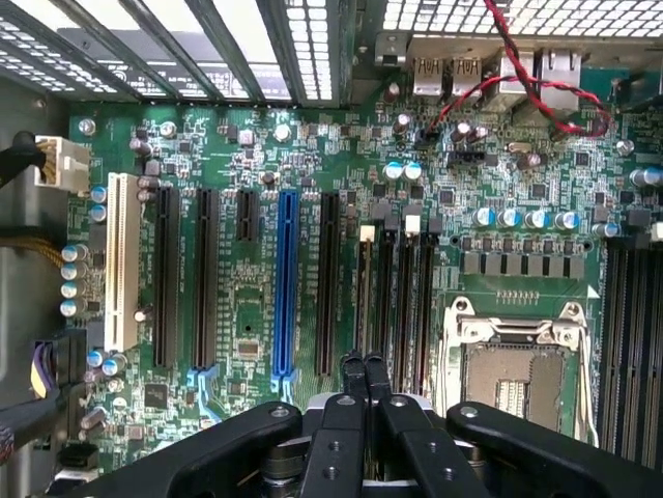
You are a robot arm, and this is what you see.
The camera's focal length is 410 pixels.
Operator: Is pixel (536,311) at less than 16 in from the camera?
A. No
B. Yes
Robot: B
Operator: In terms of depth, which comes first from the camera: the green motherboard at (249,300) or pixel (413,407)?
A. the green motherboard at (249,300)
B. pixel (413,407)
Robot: B
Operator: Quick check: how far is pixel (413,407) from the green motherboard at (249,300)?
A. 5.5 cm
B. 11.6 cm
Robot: B
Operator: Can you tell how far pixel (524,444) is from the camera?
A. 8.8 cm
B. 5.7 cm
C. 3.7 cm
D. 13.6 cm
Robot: A
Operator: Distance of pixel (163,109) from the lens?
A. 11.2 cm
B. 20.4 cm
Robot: B
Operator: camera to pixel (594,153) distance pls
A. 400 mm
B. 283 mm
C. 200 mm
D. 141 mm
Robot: C
